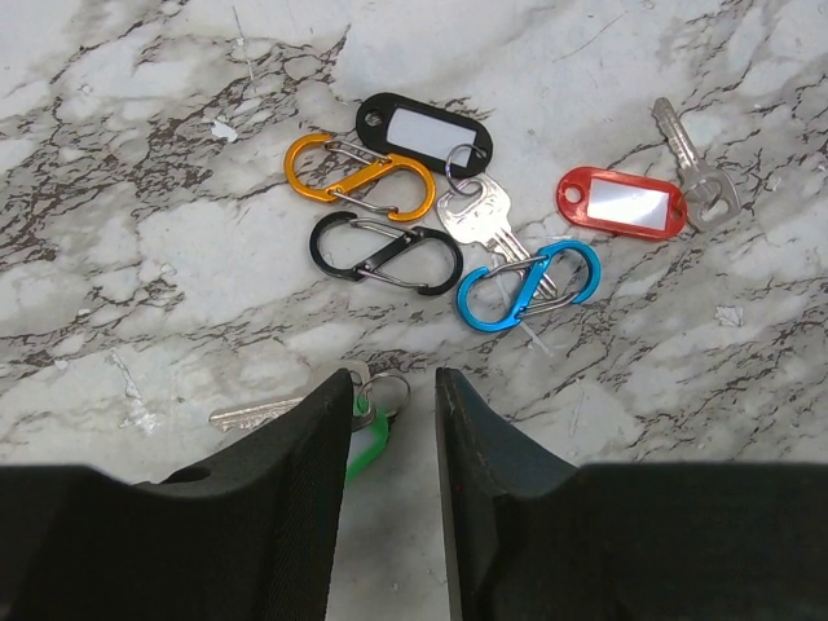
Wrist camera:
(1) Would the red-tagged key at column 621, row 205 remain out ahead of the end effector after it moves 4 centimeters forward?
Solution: Yes.
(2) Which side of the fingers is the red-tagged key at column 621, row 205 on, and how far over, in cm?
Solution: Right 8.1 centimeters.
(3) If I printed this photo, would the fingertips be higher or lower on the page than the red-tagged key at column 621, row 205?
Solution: Lower.
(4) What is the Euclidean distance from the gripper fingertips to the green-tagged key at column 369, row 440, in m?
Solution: 0.028 meters.
